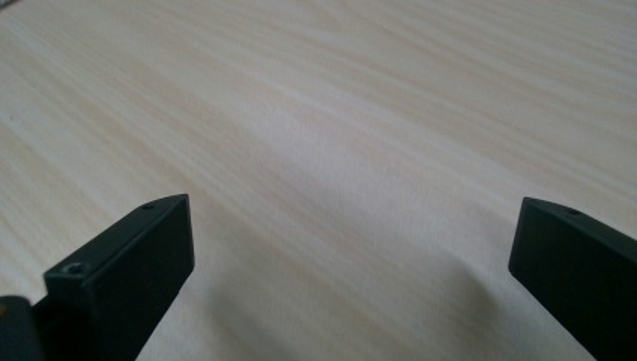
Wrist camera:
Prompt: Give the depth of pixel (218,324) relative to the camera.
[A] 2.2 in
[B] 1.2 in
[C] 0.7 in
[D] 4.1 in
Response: D

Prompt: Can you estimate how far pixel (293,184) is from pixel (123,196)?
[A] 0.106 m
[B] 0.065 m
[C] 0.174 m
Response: B

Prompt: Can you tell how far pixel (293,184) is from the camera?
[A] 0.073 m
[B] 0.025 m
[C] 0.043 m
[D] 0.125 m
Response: D

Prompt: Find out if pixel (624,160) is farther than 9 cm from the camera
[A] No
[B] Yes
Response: B

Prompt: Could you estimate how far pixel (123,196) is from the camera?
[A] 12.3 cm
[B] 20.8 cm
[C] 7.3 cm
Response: A

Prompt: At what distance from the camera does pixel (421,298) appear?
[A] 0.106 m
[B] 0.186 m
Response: A

